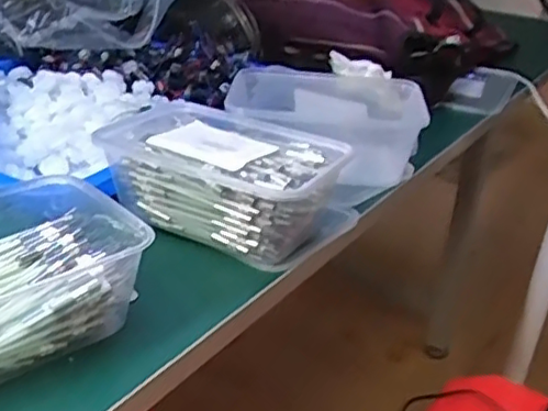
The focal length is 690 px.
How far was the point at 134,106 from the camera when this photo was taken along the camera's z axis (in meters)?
0.643

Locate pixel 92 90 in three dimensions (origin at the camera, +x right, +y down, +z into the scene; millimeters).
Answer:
(-170, -108, 652)

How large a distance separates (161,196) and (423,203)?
92.7 cm

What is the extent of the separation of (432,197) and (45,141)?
0.892m

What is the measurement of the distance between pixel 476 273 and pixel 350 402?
37.5 centimetres

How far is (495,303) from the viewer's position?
144.5cm

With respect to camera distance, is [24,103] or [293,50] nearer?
[24,103]

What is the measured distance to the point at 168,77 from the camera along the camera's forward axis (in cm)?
70.3

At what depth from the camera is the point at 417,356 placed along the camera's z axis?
1.365 metres

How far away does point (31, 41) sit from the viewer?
71.7cm

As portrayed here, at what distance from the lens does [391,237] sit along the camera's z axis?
4.788 feet

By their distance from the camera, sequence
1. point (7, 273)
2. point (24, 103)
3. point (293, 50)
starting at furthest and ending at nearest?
point (293, 50) → point (24, 103) → point (7, 273)

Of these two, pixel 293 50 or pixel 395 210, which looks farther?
pixel 395 210

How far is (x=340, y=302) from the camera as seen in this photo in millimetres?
1522

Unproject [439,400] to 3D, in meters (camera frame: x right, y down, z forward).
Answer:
(0.176, 0.207, 0.722)

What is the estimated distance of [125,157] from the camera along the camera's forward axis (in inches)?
19.35

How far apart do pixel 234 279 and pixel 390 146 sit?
8.54 inches

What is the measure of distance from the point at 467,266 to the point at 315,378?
38.9 centimetres

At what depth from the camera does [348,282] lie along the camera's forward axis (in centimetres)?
156.7

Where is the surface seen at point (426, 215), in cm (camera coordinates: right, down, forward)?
(30.3, 2.1, 135.4)

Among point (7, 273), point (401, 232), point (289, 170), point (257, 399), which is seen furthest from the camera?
point (401, 232)

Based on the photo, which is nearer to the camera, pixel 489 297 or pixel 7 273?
pixel 7 273

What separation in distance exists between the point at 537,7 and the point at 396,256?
31.89 inches
